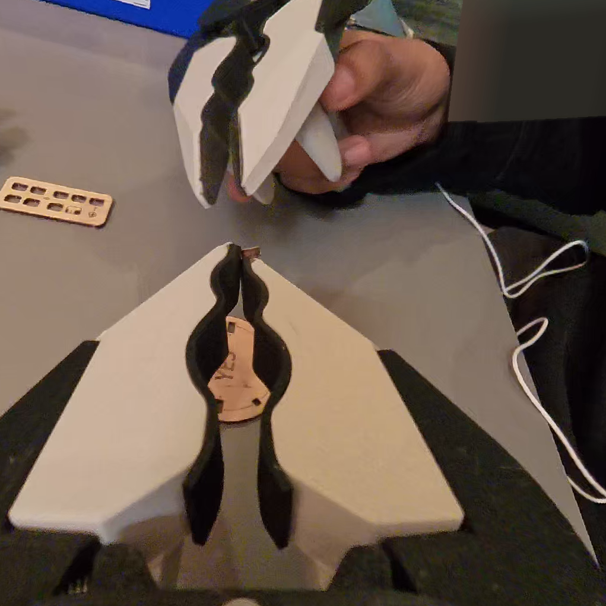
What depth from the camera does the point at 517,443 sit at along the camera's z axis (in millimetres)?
231

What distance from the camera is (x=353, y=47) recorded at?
0.21 m

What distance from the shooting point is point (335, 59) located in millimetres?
177

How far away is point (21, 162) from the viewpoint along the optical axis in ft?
0.81

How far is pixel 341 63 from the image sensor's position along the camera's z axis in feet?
0.66

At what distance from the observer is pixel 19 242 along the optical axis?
0.701 feet

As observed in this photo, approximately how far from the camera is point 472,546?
0.214ft

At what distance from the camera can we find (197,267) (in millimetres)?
120

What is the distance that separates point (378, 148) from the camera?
0.858 ft

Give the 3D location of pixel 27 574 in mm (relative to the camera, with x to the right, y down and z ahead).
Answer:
(-34, 33, 55)
